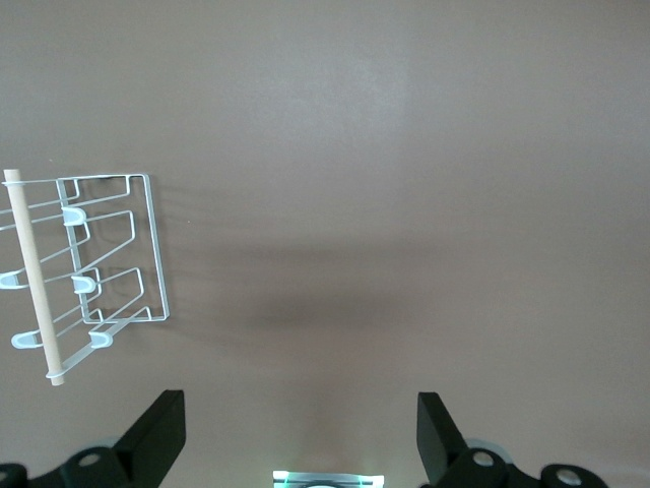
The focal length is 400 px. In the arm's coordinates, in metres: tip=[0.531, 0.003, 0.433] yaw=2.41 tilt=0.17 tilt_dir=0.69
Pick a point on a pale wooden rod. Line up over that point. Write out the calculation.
Pale wooden rod: at (31, 280)
Going straight down, the gripper lands at: (328, 213)
Offset right in the picture ≈ -0.321 m
Offset up in the picture ≈ -0.035 m
Picture right, in the arm's axes = (cos(yaw), sin(yaw)) = (cos(2.41), sin(2.41)) = (-0.744, 0.668)
Picture up, in the arm's axes = (-sin(yaw), cos(yaw)) = (-0.668, -0.744)
Move = offset right · picture right + offset up · picture up = -0.321 · (-0.744, 0.668) + (-0.035) · (-0.668, -0.744) = (0.262, -0.188) m
New position = tip + move = (0.531, 0.003) + (0.262, -0.188) = (0.793, -0.185) m
Distance to move = √(0.262² + (-0.188)²) = 0.322 m
Lined up to begin with (within 0.02 m)? 0.322 ≥ 0.02, so no
